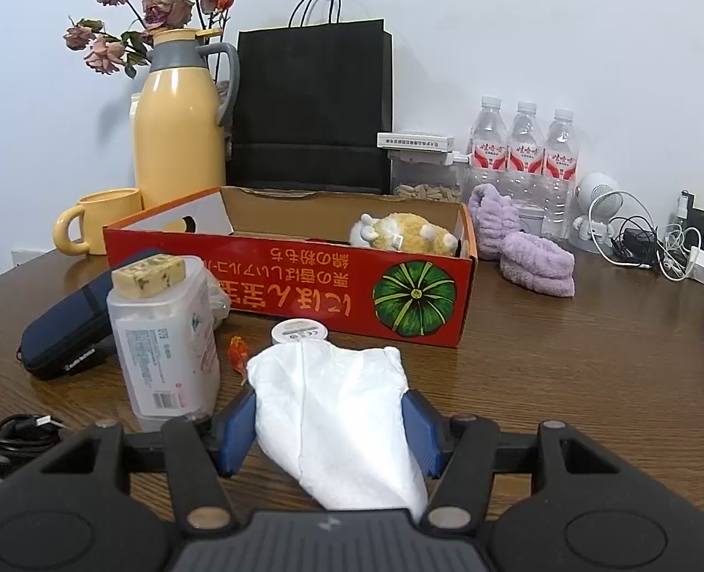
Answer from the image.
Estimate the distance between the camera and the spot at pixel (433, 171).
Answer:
572 millimetres.
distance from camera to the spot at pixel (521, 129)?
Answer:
606 millimetres.
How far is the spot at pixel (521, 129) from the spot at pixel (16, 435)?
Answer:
733 millimetres.
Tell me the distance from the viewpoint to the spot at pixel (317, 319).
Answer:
313 millimetres.
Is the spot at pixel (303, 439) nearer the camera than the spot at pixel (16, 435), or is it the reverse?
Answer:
The spot at pixel (303, 439).
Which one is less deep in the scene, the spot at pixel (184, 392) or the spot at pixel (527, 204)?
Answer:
The spot at pixel (184, 392).
